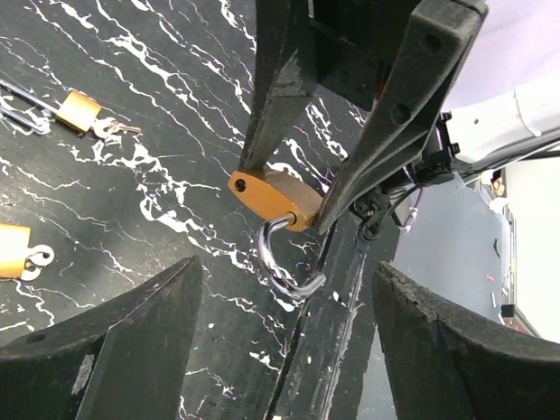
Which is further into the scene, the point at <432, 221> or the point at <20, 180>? The point at <432, 221>
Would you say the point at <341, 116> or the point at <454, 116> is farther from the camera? The point at <341, 116>
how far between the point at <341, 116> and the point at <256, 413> About 43.3 cm
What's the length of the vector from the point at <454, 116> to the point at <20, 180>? About 48.1 cm
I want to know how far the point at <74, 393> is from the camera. About 6.2 cm
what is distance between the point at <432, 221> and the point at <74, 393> About 72.5 cm
